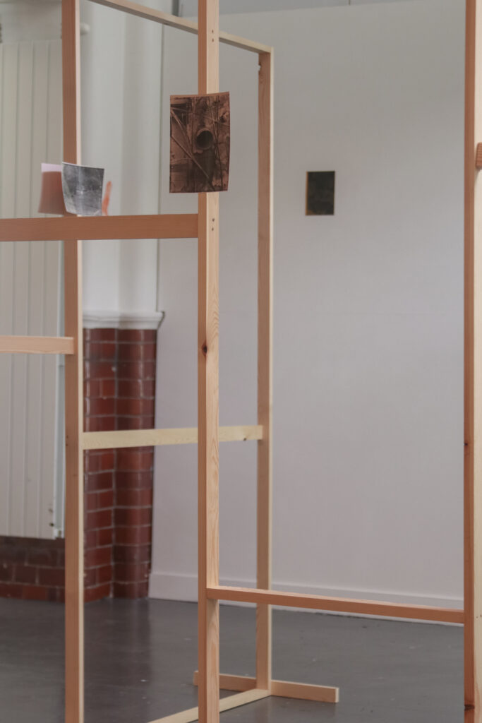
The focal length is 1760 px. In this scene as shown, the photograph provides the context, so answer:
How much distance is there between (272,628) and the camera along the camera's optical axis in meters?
7.41

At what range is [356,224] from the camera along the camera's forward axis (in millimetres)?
7830

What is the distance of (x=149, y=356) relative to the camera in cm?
835

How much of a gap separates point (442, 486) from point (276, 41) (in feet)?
7.13

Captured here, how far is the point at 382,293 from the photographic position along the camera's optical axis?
7733mm

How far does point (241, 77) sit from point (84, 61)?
75 centimetres

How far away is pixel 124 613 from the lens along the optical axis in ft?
25.5

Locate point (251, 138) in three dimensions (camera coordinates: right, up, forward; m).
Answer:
(0.05, 1.03, 8.17)

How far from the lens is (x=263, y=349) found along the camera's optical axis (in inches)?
228

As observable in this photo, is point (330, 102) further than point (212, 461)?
Yes

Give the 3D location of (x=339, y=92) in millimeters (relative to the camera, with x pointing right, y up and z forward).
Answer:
(442, 1205, 7878)

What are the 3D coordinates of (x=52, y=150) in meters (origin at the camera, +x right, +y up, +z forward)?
(-0.84, 0.94, 7.82)

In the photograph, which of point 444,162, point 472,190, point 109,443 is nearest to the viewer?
point 472,190

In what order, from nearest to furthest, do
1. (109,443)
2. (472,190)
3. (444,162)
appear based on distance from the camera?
(472,190)
(109,443)
(444,162)

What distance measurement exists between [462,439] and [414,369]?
39 centimetres

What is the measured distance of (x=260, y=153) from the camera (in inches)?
228

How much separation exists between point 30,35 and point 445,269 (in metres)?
2.13

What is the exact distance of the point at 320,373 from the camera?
7.91m

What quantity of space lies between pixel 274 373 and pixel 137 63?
1.60 metres

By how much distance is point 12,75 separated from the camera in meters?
7.88

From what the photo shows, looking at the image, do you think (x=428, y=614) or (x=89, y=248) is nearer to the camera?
(x=428, y=614)

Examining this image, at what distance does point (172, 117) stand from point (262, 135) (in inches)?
74.7

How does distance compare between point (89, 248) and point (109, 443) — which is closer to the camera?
point (109, 443)
